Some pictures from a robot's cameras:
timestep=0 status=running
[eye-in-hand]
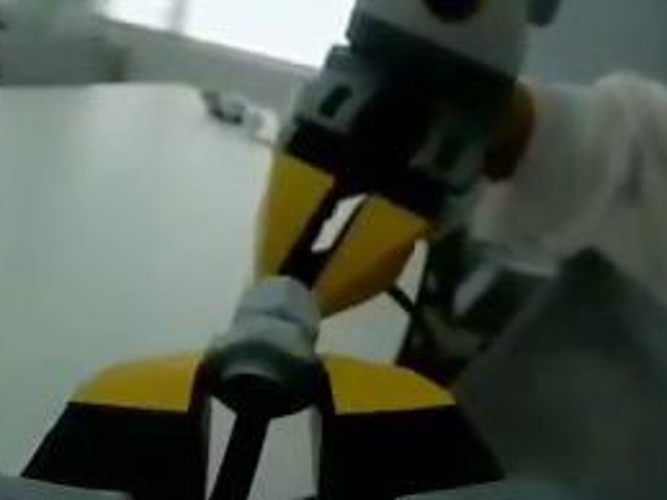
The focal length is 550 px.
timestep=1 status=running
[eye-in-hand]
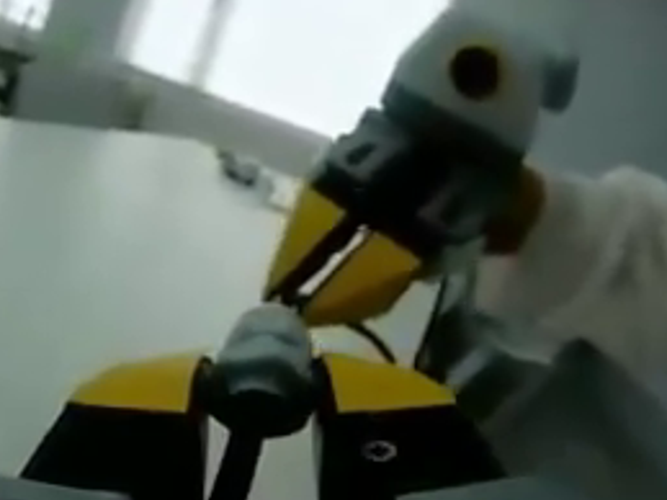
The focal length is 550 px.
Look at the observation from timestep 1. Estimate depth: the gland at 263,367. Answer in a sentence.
The scene depth at the gland at 263,367 is 105mm.
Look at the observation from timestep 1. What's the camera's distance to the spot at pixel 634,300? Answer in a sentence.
Relative to the camera, the spot at pixel 634,300 sits at a depth of 334mm.
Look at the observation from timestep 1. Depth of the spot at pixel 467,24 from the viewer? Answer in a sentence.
The depth of the spot at pixel 467,24 is 236mm.
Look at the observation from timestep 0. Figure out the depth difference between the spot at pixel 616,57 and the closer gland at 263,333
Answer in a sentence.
The depth of the spot at pixel 616,57 exceeds that of the gland at 263,333 by 1984mm.
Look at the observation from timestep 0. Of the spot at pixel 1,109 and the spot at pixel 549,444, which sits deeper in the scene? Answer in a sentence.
Ranking the spot at pixel 1,109 and the spot at pixel 549,444 by depth, the farther comes out as the spot at pixel 1,109.
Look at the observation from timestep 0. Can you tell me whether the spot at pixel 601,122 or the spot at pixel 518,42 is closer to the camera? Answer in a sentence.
Between the spot at pixel 601,122 and the spot at pixel 518,42, the one more in the foreground is the spot at pixel 518,42.
